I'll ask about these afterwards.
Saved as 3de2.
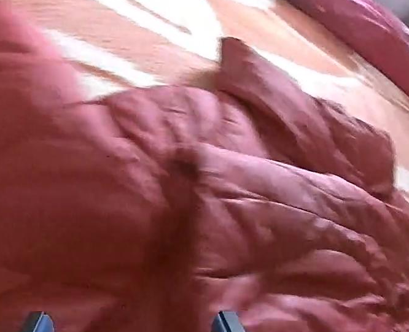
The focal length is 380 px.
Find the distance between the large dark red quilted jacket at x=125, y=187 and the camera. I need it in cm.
roughly 16.4 cm
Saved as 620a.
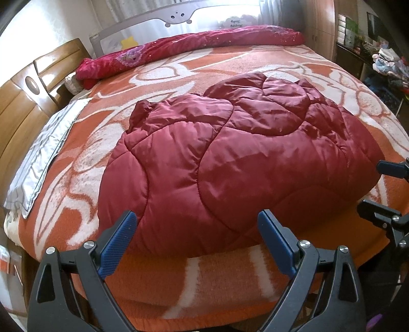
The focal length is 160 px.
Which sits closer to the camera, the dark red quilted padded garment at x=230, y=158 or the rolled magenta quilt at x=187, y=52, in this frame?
the dark red quilted padded garment
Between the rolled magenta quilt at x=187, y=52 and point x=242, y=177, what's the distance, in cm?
roughly 100.3 cm
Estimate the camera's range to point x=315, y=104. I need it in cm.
roughly 21.3 cm
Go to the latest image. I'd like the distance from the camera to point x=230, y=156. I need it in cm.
roughly 16.7 cm
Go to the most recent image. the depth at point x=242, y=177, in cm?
roughly 15.4 cm
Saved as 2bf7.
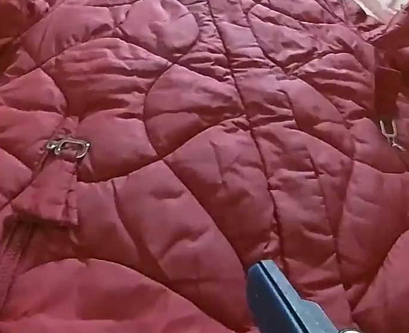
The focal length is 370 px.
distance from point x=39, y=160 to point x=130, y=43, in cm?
roughly 15.0 cm
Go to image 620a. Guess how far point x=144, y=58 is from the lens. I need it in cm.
roughly 83.0 cm
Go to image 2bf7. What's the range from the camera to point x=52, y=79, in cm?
roughly 28.5 cm
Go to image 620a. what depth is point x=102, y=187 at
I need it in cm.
roughly 19.4 cm
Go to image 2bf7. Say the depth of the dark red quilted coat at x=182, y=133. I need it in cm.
roughly 27.2 cm
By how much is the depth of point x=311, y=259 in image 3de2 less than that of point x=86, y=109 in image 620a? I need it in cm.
40.6 cm
